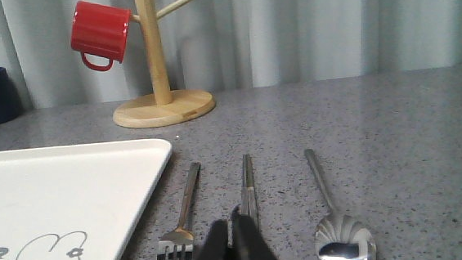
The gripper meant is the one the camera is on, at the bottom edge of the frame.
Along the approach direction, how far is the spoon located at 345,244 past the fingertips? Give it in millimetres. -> 115 millimetres
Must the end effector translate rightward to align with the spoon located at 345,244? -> yes
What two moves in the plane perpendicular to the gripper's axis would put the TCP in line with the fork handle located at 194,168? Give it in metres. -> left 0.036 metres, then down 0.097 metres
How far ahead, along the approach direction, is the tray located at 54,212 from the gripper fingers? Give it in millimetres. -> 207 millimetres
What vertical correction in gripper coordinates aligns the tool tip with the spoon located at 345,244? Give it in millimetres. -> down 80 millimetres
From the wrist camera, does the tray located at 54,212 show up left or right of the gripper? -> left
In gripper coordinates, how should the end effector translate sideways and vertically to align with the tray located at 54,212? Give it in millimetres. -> left 153 millimetres, then down 113 millimetres
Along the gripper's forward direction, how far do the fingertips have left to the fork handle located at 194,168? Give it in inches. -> 10.5 inches
